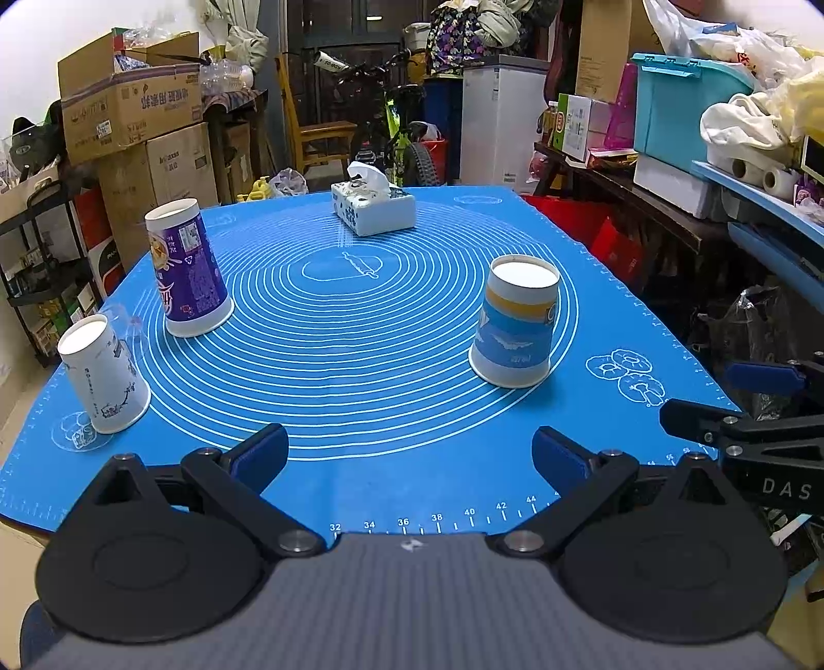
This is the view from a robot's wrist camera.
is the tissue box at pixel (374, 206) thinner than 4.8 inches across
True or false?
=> True
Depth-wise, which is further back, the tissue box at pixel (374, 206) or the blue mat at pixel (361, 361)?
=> tissue box
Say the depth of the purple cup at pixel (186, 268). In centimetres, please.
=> 30.7
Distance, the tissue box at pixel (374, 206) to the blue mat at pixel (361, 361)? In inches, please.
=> 10.7
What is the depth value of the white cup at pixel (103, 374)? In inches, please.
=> 8.5
